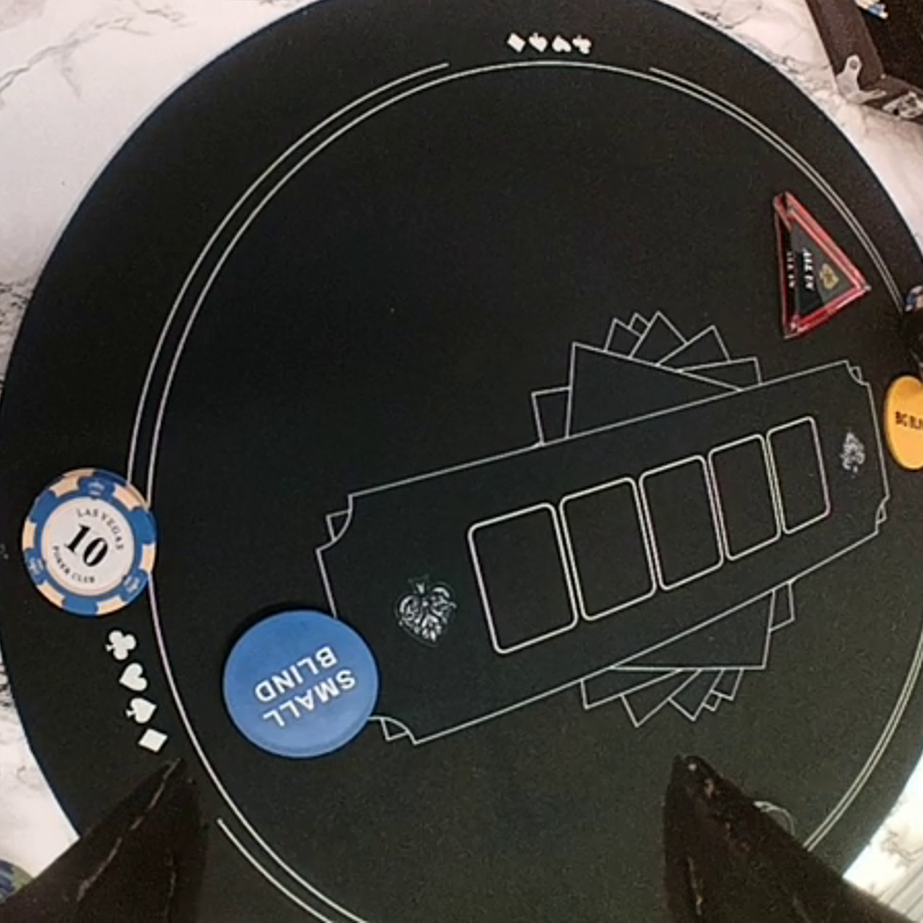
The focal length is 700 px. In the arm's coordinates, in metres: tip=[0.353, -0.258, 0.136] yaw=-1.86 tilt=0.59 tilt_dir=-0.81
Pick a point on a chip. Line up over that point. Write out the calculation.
Chip: pixel (89, 530)
Where the gripper would land: (309, 644)
Error right in the image ≈ -0.066 m
Error up in the image ≈ 0.037 m
Image right, in the arm's axes = (cos(yaw), sin(yaw)) = (cos(-1.86), sin(-1.86)) = (-0.285, -0.958)
Image up, in the arm's axes = (-sin(yaw), cos(yaw)) = (0.958, -0.285)
Move = error right * image right + error up * image up = -0.066 * (-0.285, -0.958) + 0.037 * (0.958, -0.285) = (0.054, 0.053) m
Target = tip + move = (0.353, -0.258) + (0.054, 0.053) = (0.407, -0.205) m
Distance to move = sqrt(0.054^2 + 0.053^2) = 0.076 m
Already lined up (within 0.02 m)? 0.076 >= 0.02, so no
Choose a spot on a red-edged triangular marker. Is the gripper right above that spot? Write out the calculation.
Red-edged triangular marker: pixel (821, 283)
Where the gripper would land: (309, 644)
Error right in the image ≈ 0.234 m
Error up in the image ≈ 0.140 m
Image right, in the arm's axes = (cos(yaw), sin(yaw)) = (cos(-1.86), sin(-1.86)) = (-0.285, -0.958)
Image up, in the arm's axes = (-sin(yaw), cos(yaw)) = (0.958, -0.285)
Move = error right * image right + error up * image up = 0.234 * (-0.285, -0.958) + 0.140 * (0.958, -0.285) = (0.067, -0.264) m
Target = tip + move = (0.353, -0.258) + (0.067, -0.264) = (0.420, -0.522) m
Distance to move = sqrt(0.067^2 + (-0.264)^2) = 0.272 m
Lined up (within 0.02 m)? 0.272 >= 0.02, so no
